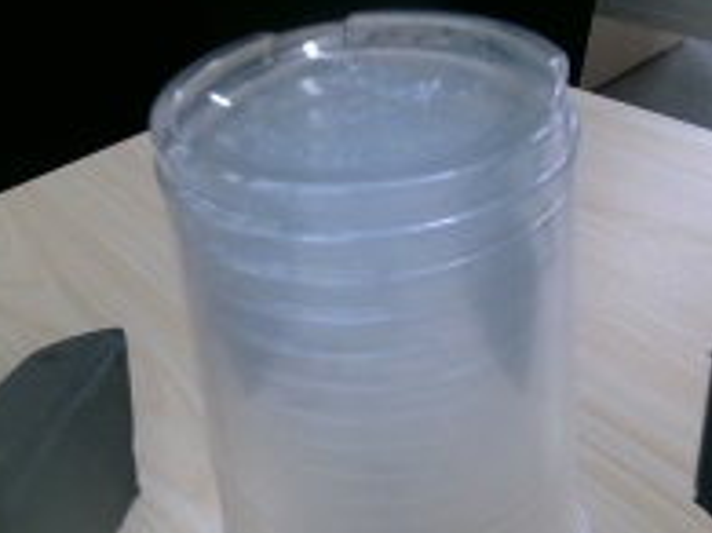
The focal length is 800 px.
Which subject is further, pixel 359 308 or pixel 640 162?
pixel 640 162

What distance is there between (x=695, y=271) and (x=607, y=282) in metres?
0.040

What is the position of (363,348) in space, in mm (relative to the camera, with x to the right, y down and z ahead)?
(1, 10, 92)

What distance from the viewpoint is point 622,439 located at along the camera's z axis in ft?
0.936

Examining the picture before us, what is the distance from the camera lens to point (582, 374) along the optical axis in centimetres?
31.5

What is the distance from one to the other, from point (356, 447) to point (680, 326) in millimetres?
270

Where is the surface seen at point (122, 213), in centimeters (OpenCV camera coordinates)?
(-13.4, -3.0, 45.7)

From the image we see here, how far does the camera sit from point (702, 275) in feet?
1.176

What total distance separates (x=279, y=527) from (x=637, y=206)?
0.342 meters

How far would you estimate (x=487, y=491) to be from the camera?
0.107 metres

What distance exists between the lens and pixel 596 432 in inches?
11.40

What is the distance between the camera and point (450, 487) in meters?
0.103

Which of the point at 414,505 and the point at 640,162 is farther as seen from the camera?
the point at 640,162

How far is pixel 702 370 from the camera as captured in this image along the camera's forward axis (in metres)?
0.310

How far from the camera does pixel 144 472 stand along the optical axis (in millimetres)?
293

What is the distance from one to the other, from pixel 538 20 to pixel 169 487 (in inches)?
45.95

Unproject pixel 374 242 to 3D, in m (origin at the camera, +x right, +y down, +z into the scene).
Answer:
(0.002, -0.002, 0.088)

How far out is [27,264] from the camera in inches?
16.62

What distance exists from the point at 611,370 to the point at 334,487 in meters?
0.236

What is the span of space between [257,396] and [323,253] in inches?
0.94
